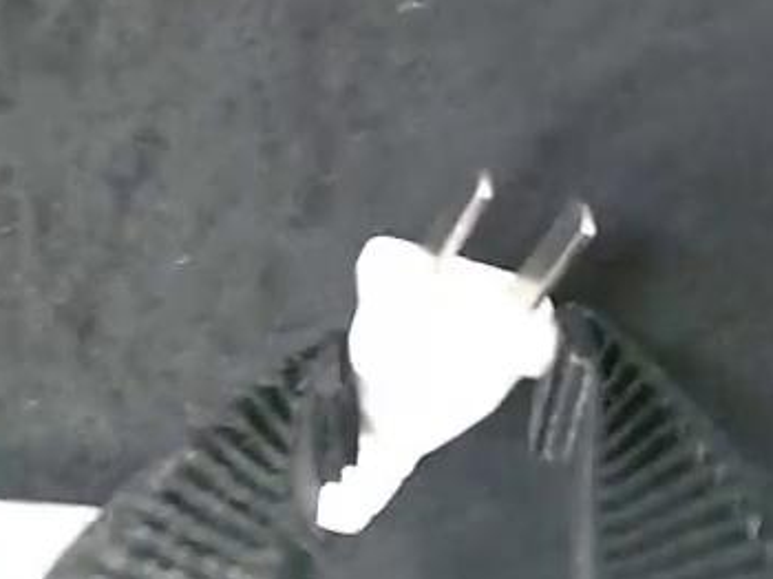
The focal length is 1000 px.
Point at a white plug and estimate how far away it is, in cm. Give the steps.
Location: (440, 323)
Edge pixels: (356, 294), (469, 427)
Apparent span = sqrt((469 - 356)^2 + (427 - 294)^2) = 175 px
True span: about 2.0 cm
Depth = focal length * true span / apparent span = 1000 * 2.0 / 175 = 11.4 cm
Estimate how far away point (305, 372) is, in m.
0.113
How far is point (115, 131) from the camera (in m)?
0.129
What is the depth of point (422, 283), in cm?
11.5
